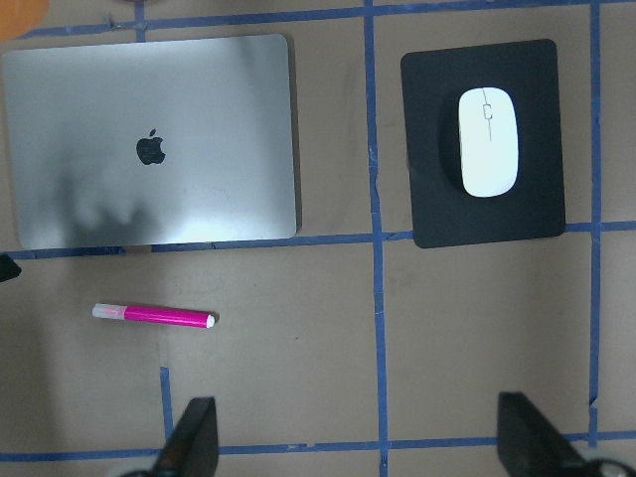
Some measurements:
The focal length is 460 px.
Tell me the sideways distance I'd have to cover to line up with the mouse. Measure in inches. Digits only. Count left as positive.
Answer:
-6.2
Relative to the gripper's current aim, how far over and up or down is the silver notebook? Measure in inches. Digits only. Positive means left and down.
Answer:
(7.9, -4.9)
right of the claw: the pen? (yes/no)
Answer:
No.
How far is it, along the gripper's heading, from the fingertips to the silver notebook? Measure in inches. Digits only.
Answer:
13.3
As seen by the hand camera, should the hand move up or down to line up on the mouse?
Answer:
up
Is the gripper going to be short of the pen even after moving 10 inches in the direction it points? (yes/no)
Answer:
Yes.
